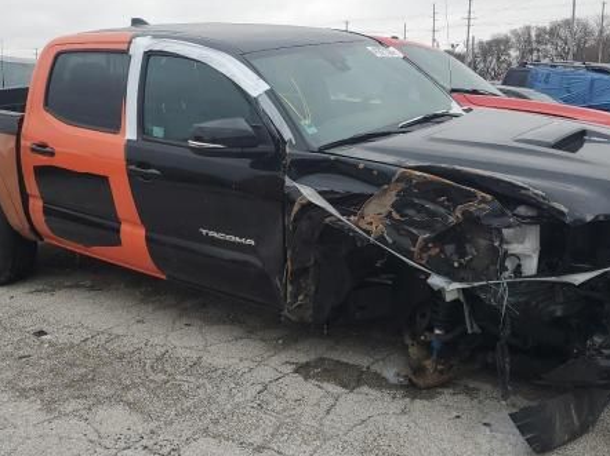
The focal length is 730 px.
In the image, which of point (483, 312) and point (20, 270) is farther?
point (20, 270)

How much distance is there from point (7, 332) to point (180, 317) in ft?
3.42

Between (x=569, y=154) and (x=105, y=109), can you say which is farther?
(x=105, y=109)

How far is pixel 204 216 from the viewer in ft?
12.8

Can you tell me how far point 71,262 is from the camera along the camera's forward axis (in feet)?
19.7

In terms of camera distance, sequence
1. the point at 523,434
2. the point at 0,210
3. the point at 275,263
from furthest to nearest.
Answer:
the point at 0,210 > the point at 275,263 > the point at 523,434

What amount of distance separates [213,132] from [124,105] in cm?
93

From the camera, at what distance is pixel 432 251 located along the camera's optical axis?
3.04 m

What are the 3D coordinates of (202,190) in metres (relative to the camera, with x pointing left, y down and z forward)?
(0.55, -0.20, 3.87)

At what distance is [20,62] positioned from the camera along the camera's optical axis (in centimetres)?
1732

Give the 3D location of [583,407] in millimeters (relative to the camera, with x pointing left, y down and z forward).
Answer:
(-1185, 764, 3087)

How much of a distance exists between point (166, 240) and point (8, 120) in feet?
5.44

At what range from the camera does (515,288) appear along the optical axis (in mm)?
2904

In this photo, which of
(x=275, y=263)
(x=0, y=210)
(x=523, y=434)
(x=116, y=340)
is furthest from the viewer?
(x=0, y=210)

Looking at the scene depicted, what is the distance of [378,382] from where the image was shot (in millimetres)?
3734

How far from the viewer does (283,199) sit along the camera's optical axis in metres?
3.54

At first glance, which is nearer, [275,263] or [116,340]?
[275,263]

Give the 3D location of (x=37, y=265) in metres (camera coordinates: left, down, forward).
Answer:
(2.16, 0.30, 5.92)

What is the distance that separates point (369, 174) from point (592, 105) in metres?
11.1

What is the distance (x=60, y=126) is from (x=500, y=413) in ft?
10.3

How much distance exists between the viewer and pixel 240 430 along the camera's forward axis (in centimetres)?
329

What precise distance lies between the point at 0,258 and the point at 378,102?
3.01 meters

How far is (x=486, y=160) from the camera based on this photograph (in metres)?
3.15
